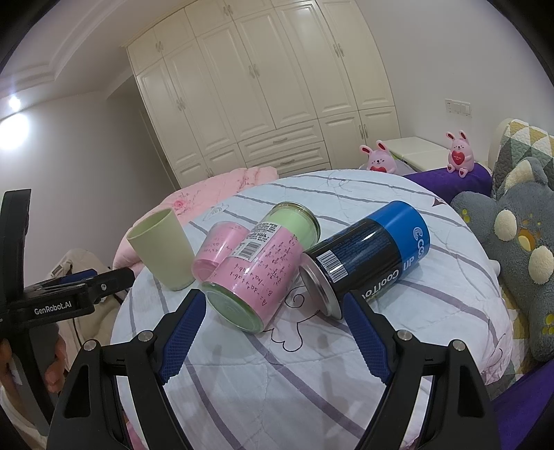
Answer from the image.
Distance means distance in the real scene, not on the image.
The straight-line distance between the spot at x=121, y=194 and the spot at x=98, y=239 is 0.73 meters.
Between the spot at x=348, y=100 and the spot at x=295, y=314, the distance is 2.02 meters.
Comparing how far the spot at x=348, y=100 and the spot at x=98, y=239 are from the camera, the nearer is the spot at x=348, y=100.
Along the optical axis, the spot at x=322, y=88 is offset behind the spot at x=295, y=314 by 1.35 meters.
